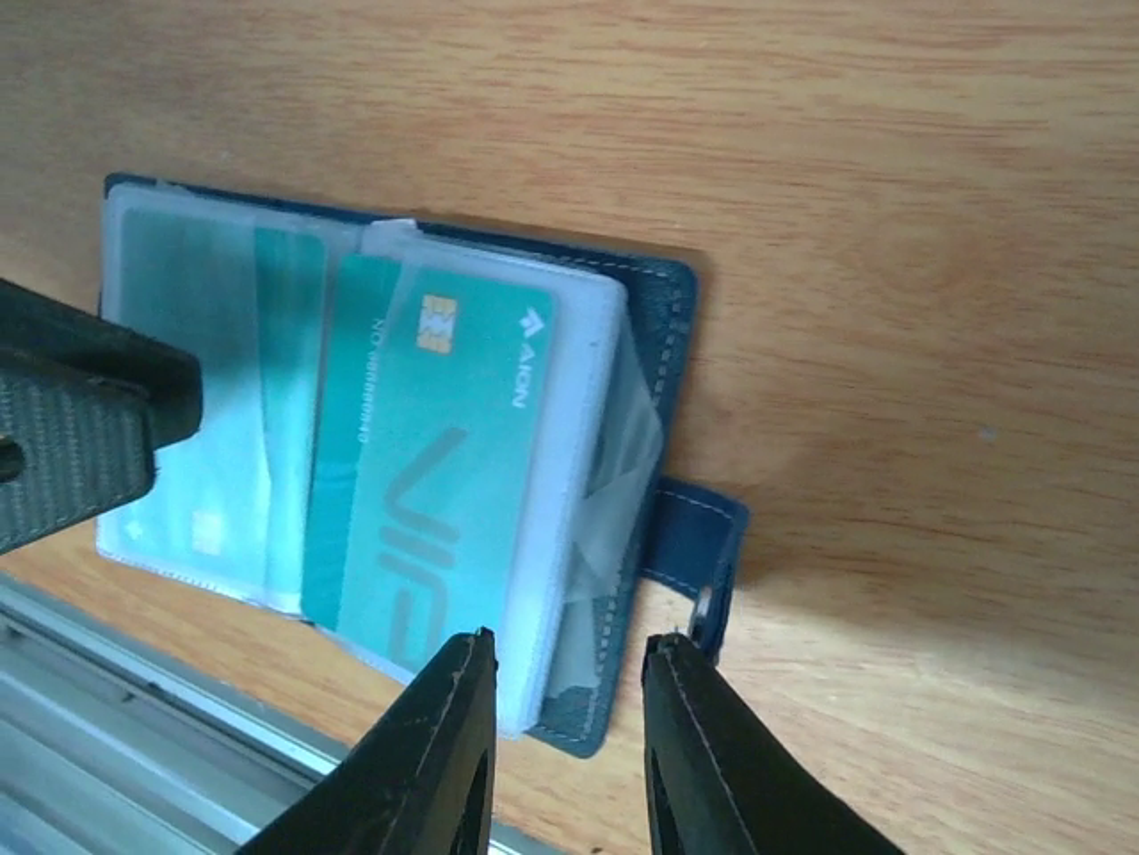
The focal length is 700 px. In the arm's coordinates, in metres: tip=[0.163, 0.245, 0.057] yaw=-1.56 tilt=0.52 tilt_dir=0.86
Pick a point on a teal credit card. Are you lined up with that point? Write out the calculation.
Teal credit card: pixel (449, 387)
Spot straight below the gripper: (664, 567)
Gap right in the image ≈ -0.041 m
Gap up in the image ≈ 0.035 m
Image right, in the arm's axes = (cos(yaw), sin(yaw)) = (cos(-1.56), sin(-1.56)) = (0.011, -1.000)
Image up, in the arm's axes = (-sin(yaw), cos(yaw)) = (1.000, 0.011)
Move = gap right * image right + gap up * image up = -0.041 * (0.011, -1.000) + 0.035 * (1.000, 0.011) = (0.035, 0.041) m
Goal = tip + move = (0.163, 0.245) + (0.035, 0.041) = (0.198, 0.286) m
Distance to move = sqrt(0.035^2 + 0.041^2) = 0.054 m
Lined up (within 0.02 m)? 0.054 >= 0.02, so no
